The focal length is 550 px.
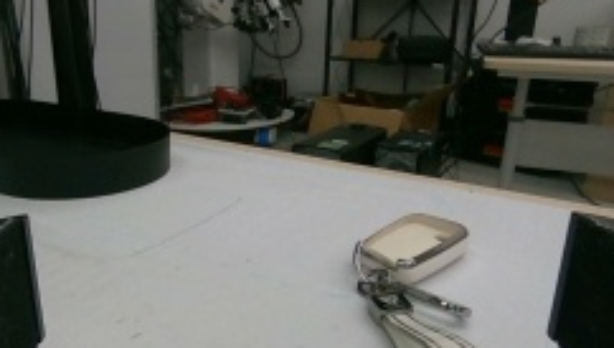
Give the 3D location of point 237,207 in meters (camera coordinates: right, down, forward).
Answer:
(-0.049, 0.023, 0.378)

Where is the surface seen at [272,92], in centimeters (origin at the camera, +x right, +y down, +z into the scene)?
(-21.2, -47.5, 329.4)

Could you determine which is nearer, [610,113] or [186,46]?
[610,113]

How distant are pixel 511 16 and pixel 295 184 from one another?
1.499 metres

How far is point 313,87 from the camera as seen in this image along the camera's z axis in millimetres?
3427

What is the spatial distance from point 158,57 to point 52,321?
2.677 m

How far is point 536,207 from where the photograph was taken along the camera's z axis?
1.316 feet

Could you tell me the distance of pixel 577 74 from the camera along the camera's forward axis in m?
1.322

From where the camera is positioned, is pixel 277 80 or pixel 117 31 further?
pixel 277 80

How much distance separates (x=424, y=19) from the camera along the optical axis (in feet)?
10.441

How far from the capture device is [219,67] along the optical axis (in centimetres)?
308.5

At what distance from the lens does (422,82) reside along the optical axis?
3.139 m

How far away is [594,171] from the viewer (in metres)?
1.752

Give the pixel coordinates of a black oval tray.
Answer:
(21, 146)

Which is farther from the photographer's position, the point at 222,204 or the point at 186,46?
the point at 186,46

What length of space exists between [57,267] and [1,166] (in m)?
0.136

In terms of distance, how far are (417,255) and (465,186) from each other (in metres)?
0.164

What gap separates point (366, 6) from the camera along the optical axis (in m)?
3.285
